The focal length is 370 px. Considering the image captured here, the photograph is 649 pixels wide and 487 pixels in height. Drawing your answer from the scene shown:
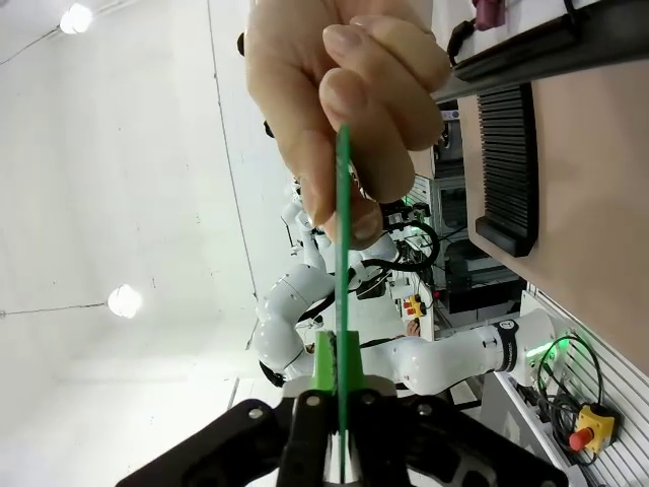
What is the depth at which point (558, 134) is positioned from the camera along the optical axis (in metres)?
0.456

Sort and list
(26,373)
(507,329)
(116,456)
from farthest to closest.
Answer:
(26,373) > (116,456) > (507,329)

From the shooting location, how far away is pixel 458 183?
1.758m

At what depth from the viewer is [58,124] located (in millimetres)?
3949

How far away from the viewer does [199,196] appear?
476.3cm

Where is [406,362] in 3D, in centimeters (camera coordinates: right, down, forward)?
(17.5, 24.2, 75.8)

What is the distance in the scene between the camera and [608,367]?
543 millimetres

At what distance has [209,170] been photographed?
15.192 feet

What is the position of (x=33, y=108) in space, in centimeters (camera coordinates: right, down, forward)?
(-417.0, -204.4, 372.4)

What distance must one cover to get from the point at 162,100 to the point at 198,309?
315.7cm

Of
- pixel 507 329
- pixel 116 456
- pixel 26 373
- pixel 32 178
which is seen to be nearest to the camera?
pixel 507 329

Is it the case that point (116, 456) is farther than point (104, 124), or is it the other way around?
point (104, 124)

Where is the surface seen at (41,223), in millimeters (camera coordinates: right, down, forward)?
(-4121, -397, 4147)

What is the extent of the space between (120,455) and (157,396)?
0.993 m

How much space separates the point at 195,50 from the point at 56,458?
5.062 metres

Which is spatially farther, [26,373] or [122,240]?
[122,240]

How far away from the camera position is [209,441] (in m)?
0.086

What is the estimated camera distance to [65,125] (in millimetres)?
3989

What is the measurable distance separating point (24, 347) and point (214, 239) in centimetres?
323.8

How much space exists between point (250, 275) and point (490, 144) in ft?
16.217

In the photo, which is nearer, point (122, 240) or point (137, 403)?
point (137, 403)

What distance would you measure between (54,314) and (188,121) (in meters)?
3.435

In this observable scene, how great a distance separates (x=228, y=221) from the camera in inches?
195.82
